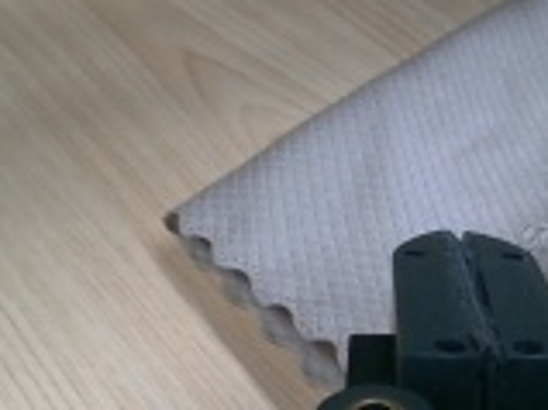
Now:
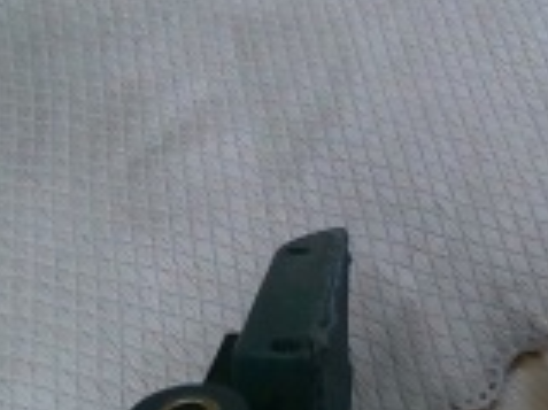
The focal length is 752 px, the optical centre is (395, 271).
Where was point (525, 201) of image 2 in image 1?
out of view
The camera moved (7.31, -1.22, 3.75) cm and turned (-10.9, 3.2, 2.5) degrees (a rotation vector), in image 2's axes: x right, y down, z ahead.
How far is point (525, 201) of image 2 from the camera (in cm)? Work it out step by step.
Same point in image 1: out of view, so can't triangulate
Estimated depth ~ 12.5 cm
